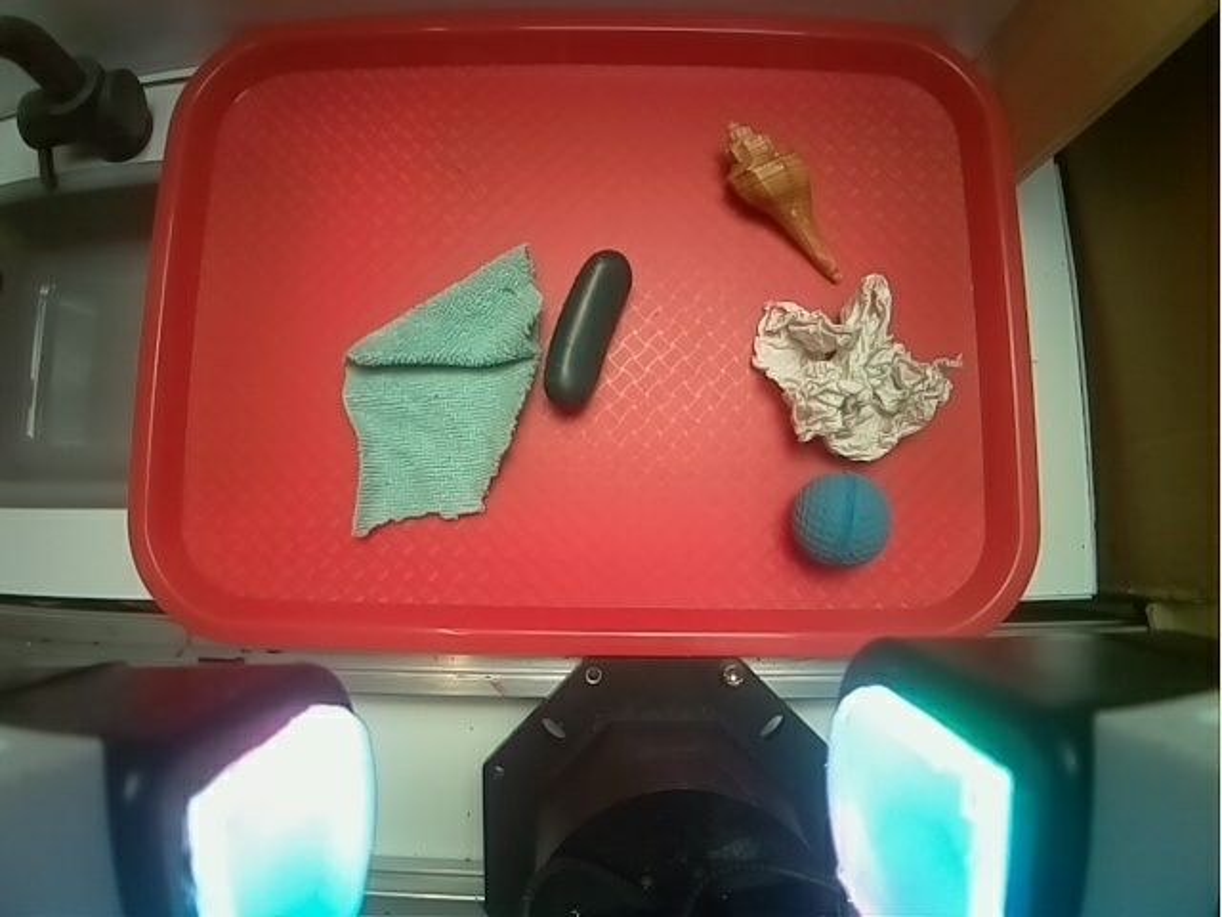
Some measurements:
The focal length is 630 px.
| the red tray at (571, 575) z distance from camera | 10.4 in |
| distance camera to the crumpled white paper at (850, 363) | 10.1 in |
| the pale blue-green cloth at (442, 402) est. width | 3.2 in |
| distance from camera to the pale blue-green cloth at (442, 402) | 10.5 in |
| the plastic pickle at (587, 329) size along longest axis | 2.7 in |
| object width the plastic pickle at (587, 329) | 0.9 in |
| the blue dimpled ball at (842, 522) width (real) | 1.5 in |
